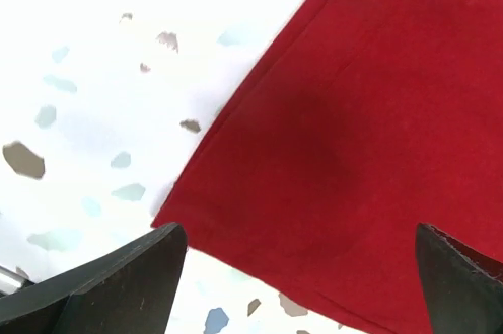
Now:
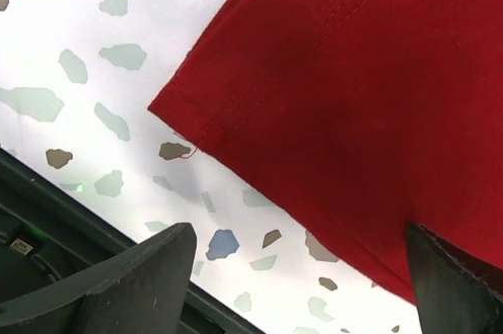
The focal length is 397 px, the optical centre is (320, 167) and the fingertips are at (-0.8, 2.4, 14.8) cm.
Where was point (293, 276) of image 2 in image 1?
out of view
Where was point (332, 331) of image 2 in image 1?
out of view
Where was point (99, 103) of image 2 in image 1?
[111, 228]
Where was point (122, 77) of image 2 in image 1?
[128, 207]
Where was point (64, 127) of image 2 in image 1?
[83, 250]
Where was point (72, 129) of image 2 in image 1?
[89, 250]
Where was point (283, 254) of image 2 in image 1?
[264, 318]
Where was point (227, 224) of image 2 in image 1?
[217, 303]
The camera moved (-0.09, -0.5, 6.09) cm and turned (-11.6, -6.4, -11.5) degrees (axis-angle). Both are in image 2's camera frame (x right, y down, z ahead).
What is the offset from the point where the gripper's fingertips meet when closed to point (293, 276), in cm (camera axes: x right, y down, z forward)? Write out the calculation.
In image 1: out of view, so can't triangulate
Estimated depth ≈ 17.9 cm
Right of the camera = (x - centre x) · depth / focal length = (293 - 320) · 17.9 / 397 = -1.2 cm
Down from the camera = (y - centre y) · depth / focal length = (276 - 167) · 17.9 / 397 = 4.9 cm
Offset = (right, down, depth) - fingertips = (-1.2, 4.9, 17.9) - (-0.8, 2.4, 14.8) = (-0.4, 2.5, 3.1) cm
Between the fingers? no
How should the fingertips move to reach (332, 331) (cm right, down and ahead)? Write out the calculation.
In image 1: out of view, so can't triangulate
Estimated depth ≈ 19.9 cm
Right of the camera = (x - centre x) · depth / focal length = (332 - 320) · 19.9 / 397 = 0.6 cm
Down from the camera = (y - centre y) · depth / focal length = (331 - 167) · 19.9 / 397 = 8.2 cm
Offset = (right, down, depth) - fingertips = (0.6, 8.2, 19.9) - (-0.8, 2.4, 14.8) = (1.4, 5.8, 5.1) cm
Between the fingers? no
